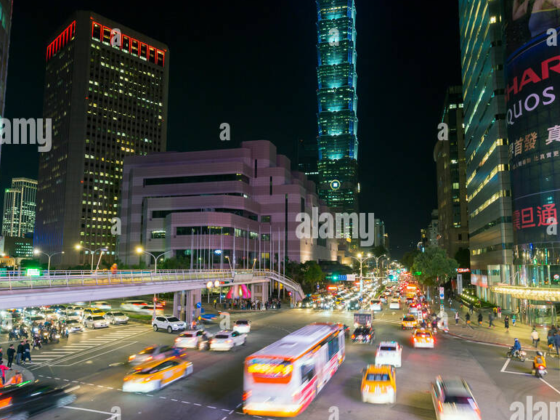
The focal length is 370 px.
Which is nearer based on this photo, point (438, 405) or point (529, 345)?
point (438, 405)

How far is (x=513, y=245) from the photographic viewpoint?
4957cm

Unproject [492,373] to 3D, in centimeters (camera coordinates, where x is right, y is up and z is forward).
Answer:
(1367, -1045, 2067)

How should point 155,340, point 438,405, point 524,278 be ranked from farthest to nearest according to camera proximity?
point 524,278, point 155,340, point 438,405

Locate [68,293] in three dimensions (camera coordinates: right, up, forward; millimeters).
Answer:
(-13277, -5633, 25572)

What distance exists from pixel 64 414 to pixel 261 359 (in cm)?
942

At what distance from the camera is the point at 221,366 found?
2499 cm

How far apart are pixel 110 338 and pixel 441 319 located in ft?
109

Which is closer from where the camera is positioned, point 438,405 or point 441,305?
point 438,405

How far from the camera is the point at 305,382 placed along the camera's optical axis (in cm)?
1618

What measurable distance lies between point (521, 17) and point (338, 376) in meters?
53.7

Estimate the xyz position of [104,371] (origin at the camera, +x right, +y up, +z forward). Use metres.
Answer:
(-11.11, -10.64, 24.58)

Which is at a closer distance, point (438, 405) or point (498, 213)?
point (438, 405)

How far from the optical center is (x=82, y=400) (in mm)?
19012

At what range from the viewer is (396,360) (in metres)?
22.0

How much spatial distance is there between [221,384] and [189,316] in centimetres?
2424

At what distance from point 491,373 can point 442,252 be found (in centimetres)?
4872

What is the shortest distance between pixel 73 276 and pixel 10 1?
31.9 metres

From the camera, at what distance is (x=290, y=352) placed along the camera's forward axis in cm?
1604

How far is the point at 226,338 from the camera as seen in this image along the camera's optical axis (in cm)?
2978

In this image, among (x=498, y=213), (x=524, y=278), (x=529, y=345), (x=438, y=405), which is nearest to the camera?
(x=438, y=405)

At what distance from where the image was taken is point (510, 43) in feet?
166

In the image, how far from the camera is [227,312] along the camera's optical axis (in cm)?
5656
